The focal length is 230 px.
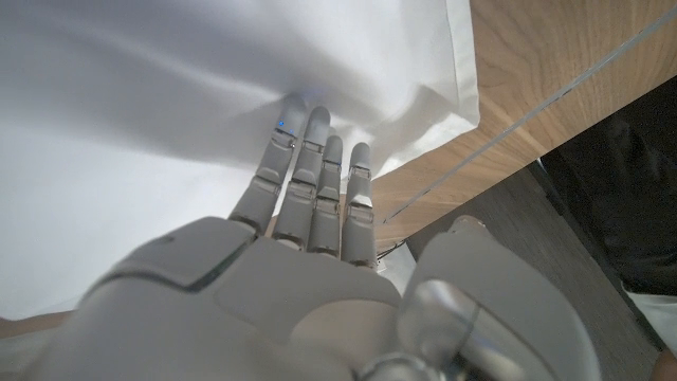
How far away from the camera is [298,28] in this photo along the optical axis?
11.3cm

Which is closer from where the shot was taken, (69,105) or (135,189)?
(69,105)

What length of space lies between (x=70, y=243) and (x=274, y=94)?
190mm

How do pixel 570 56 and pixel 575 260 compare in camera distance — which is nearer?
pixel 570 56

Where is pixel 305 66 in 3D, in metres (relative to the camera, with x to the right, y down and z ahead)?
(-0.021, -0.067, 0.129)

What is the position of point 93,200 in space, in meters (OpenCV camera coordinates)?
(-0.161, 0.001, 0.152)

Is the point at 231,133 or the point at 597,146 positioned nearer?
the point at 231,133

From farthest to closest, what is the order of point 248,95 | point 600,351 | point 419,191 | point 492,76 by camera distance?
point 600,351
point 419,191
point 492,76
point 248,95

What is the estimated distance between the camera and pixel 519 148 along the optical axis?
37.4 cm

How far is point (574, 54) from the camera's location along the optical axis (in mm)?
217

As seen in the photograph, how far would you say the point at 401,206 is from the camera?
41.2cm

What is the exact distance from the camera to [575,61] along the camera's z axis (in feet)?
0.746

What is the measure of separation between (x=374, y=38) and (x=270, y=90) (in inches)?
2.51

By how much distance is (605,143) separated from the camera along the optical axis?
2.253 ft

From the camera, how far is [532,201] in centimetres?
140.5

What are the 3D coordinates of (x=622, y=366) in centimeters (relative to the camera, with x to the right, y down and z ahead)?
(135.3, 75.0, 114.0)

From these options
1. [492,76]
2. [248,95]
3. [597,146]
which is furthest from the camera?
[597,146]

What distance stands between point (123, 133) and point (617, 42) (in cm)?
40.8

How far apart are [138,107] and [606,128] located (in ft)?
3.363

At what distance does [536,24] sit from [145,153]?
0.276 metres

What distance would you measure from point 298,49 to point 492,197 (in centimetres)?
173.4

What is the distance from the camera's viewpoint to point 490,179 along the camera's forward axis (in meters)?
0.470

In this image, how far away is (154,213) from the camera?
0.595ft
